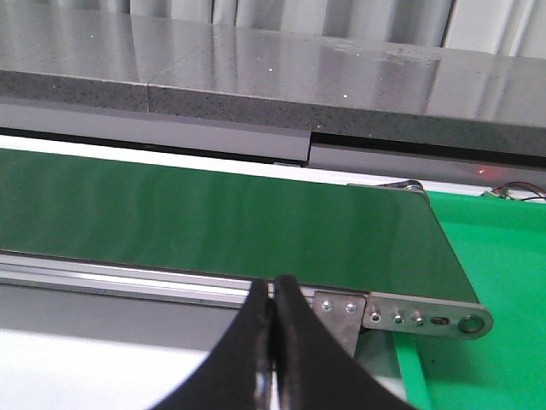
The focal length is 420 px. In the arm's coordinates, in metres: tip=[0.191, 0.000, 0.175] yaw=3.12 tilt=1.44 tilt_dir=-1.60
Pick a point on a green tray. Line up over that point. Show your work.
Green tray: pixel (503, 257)
Spot straight below the gripper: below the image
Gap right in the image ~ 0.246 m
Gap up in the image ~ 0.274 m
Image right, in the arm's axes = (cos(yaw), sin(yaw)) = (cos(3.12), sin(3.12)) = (-1.000, 0.022)
Image up, in the arm's axes = (-sin(yaw), cos(yaw)) = (-0.022, -1.000)
Move = gap right * image right + gap up * image up = 0.246 * (-1.000, 0.022) + 0.274 * (-0.022, -1.000) = (-0.252, -0.269) m
Target = tip + move = (0.191, 0.000) + (-0.252, -0.269) = (-0.061, -0.269) m
Length of the move = sqrt((-0.252)**2 + (-0.269)**2) = 0.369 m
Lined up before moving (within 0.02 m)? 0.369 >= 0.02, so no
